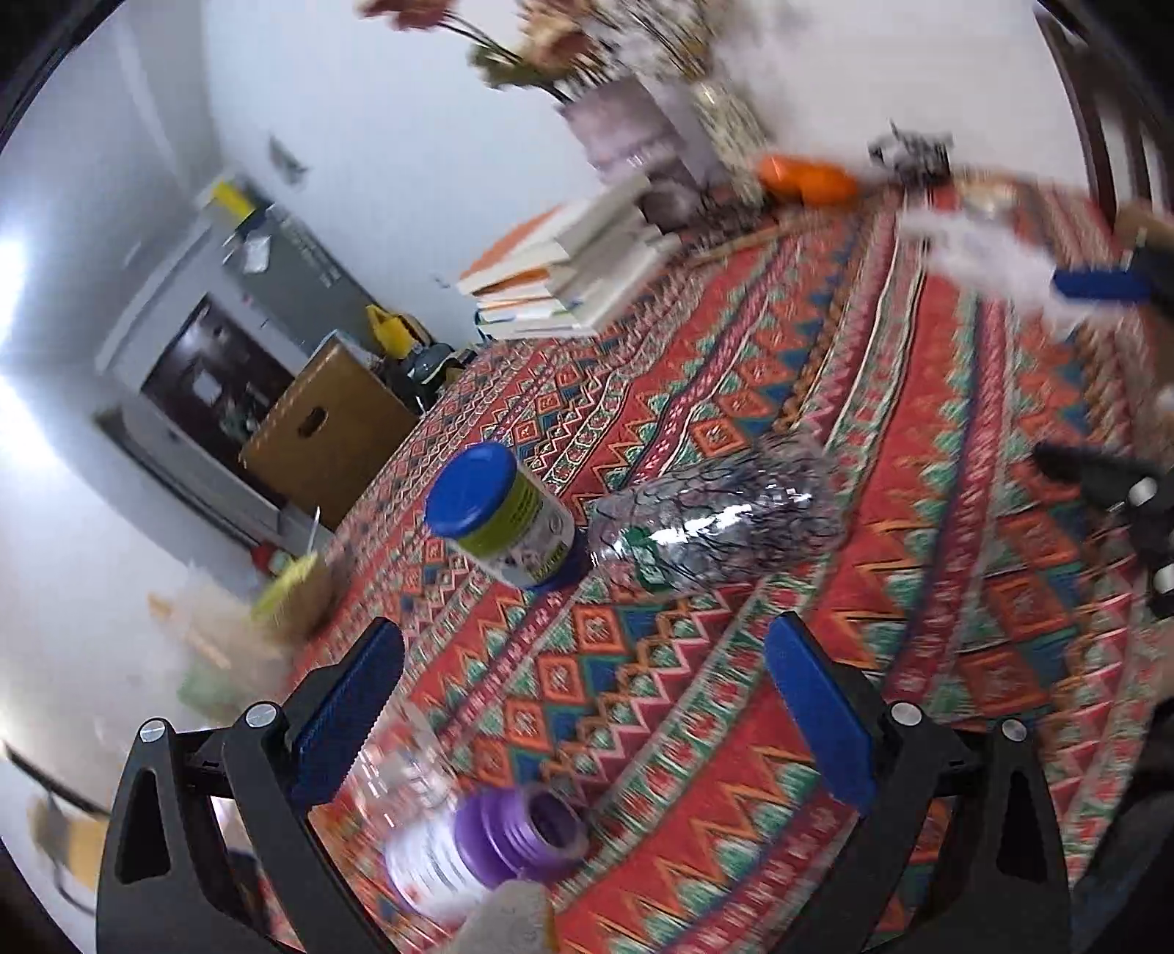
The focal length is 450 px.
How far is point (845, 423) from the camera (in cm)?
23.3
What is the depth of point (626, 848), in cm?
16.4
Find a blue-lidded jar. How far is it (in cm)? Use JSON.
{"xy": [503, 516], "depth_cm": 22.2}
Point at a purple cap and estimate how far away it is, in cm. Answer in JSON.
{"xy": [483, 836], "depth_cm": 14.8}
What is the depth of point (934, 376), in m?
0.208
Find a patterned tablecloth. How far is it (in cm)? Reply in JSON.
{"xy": [917, 454], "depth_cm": 19.4}
